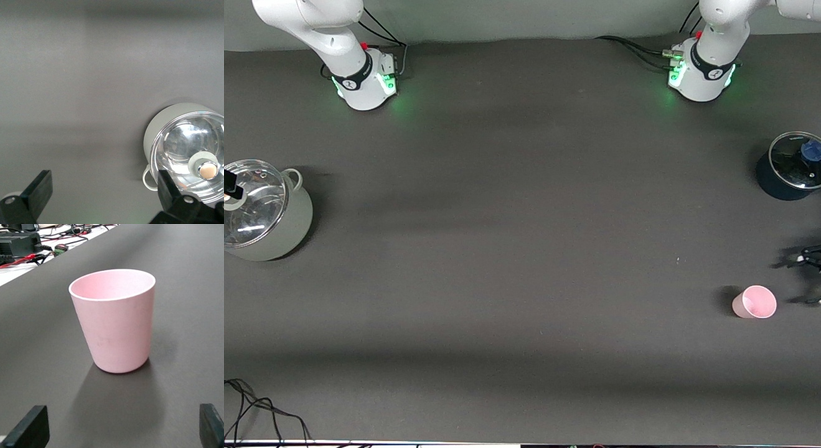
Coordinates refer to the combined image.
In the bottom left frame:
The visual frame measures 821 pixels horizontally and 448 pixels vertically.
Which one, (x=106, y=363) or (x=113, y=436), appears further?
(x=106, y=363)

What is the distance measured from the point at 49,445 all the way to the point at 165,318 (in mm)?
209

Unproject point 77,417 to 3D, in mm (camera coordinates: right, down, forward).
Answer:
(-27, 64, 212)

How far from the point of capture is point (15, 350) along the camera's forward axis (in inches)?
12.25

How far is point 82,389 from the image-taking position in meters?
0.24

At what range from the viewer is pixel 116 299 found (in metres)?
0.20

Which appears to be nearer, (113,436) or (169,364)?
(113,436)

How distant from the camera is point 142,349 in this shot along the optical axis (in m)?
0.24

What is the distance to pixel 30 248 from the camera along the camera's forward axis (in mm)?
715

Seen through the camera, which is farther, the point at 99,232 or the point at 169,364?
the point at 99,232

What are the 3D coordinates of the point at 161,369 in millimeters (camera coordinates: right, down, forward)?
(48, 32, 248)

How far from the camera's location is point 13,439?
0.409 ft

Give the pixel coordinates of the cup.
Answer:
[113, 319]

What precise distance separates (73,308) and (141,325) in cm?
19.2

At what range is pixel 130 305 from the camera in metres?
0.21

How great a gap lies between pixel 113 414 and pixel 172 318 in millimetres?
170

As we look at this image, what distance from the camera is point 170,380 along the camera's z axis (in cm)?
23.2

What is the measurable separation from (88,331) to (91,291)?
0.05 meters
